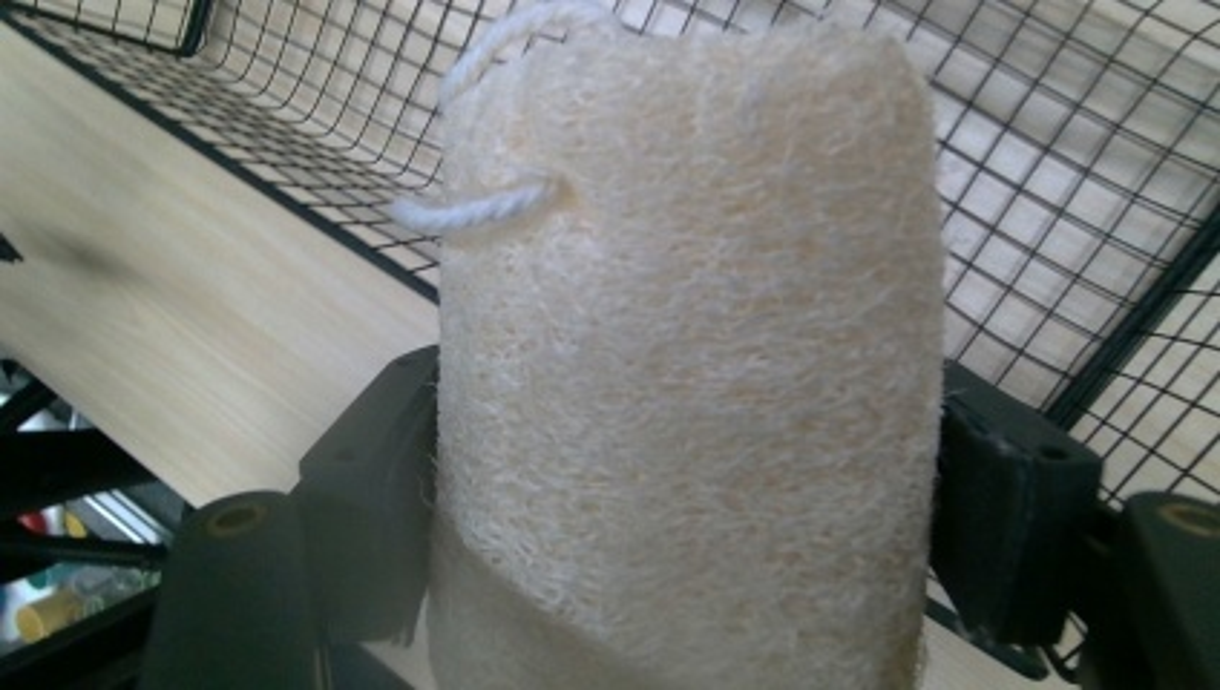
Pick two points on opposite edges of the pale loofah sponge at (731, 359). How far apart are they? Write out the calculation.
Physical span ≈ 5.4 cm
Opposite edges: (444, 359), (939, 359)
Span in the image = 939 − 444 = 495 px
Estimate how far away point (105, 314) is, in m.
0.324
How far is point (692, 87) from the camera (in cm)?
5.8
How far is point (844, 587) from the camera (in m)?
0.067
